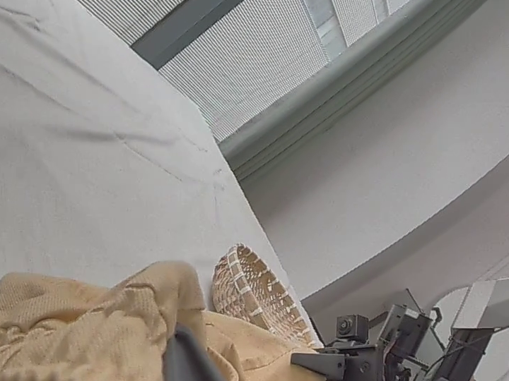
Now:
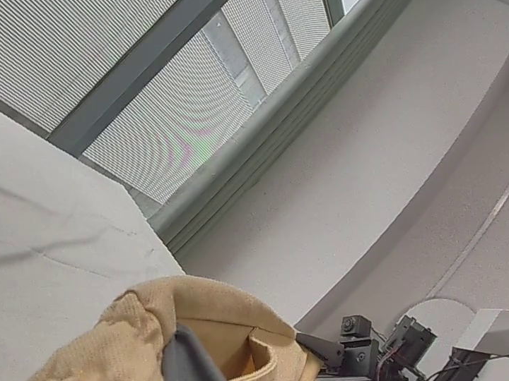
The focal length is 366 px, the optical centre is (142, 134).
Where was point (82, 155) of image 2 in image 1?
[158, 70]
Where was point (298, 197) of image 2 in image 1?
[370, 151]
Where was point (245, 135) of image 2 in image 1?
[328, 76]
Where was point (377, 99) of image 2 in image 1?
[468, 65]
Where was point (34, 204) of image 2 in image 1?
[117, 97]
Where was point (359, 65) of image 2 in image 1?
[455, 27]
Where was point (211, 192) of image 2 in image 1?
[283, 128]
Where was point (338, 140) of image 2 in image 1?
[420, 100]
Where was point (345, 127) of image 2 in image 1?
[430, 88]
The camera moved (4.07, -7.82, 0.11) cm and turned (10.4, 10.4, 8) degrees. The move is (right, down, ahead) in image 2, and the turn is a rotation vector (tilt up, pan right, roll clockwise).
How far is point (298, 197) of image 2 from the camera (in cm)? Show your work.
In image 1: (370, 151)
Lens distortion: too large to triangulate
Estimated depth ~ 203.0 cm
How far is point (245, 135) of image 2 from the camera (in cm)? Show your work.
In image 1: (328, 76)
Lens distortion: too large to triangulate
Estimated depth ~ 191.7 cm
